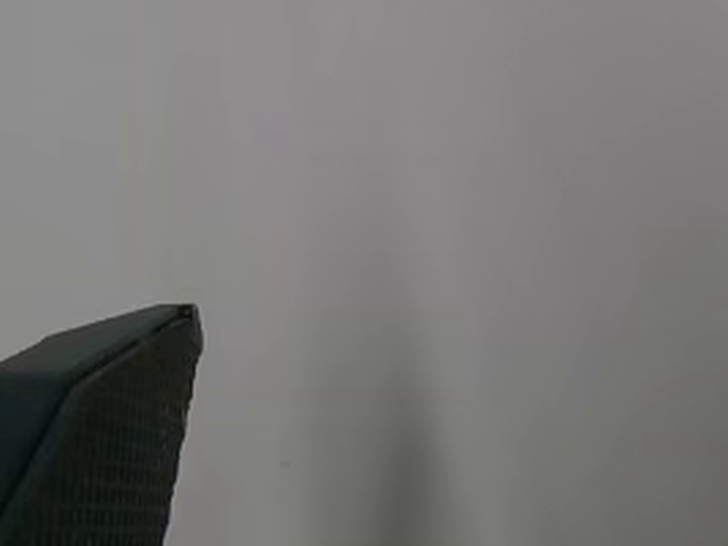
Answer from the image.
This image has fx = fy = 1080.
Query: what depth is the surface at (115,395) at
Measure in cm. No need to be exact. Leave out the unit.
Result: 8
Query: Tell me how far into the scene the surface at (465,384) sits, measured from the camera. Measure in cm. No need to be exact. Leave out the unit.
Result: 16
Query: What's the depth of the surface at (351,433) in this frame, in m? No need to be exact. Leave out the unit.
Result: 0.16
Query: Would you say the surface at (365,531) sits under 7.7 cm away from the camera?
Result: No
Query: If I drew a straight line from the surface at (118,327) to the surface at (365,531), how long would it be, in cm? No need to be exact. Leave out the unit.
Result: 7
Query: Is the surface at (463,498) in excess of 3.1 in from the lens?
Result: Yes
